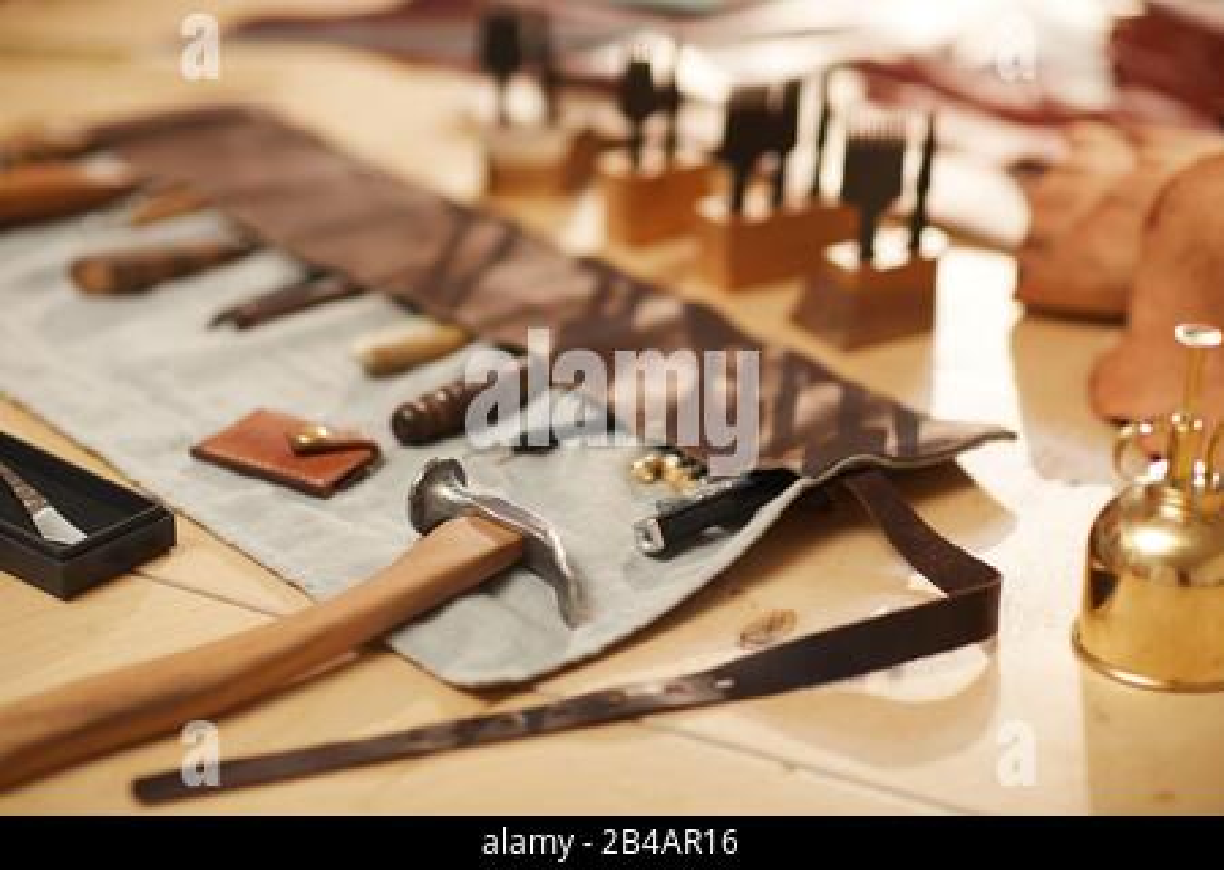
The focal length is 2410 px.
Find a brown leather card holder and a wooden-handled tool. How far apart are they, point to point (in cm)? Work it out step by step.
Brown leather card holder: at (286, 460), depth ≈ 111.4 cm
Wooden-handled tool: at (153, 265), depth ≈ 131.8 cm
Gap in the image plane ≈ 14.5 cm
Depth gap = 131.8 - 111.4 = 20.4 cm
Straight-line distance = sqrt(gap in the image plane^2 + depth gap^2) = sqrt(14.5^2 + 20.4^2) = 25.0 cm
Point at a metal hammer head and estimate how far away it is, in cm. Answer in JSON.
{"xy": [534, 531], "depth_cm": 102.2}
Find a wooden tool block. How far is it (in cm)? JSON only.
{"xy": [765, 240], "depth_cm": 134.2}
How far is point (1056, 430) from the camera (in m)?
1.185
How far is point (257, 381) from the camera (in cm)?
121.1
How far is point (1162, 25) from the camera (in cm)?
146.7
